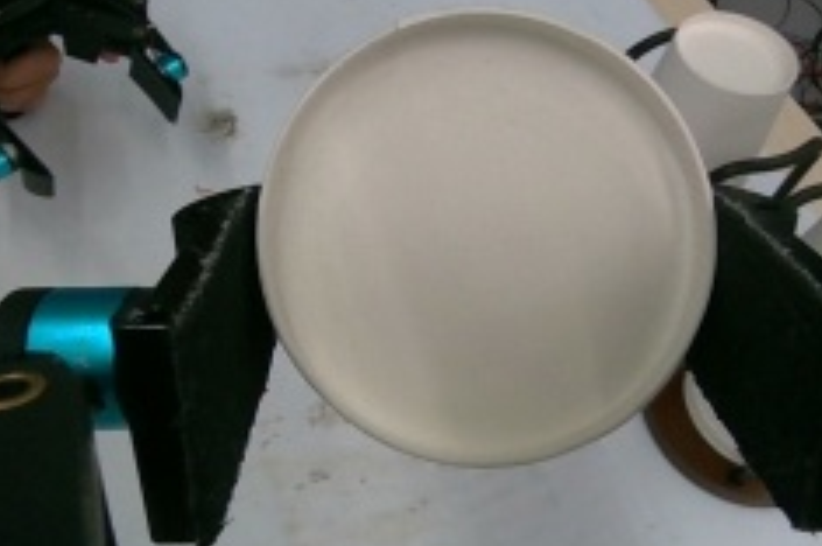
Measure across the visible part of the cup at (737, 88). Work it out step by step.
Real size ≈ 6.2 cm
Edges: (694, 14), (765, 135)
Apparent size = √((765 − 694)² + (135 − 14)²) = 140 px
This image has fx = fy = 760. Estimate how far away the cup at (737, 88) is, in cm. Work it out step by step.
Depth = focal length × real size ÷ apparent size = 760 × 6.2 ÷ 140 = 33.7 cm
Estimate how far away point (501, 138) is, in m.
0.099
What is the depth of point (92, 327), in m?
0.082
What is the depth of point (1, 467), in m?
0.060
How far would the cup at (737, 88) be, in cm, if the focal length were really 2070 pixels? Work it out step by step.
Depth = focal length × real size ÷ apparent size = 2070 × 6.2 ÷ 140 = 91.7 cm
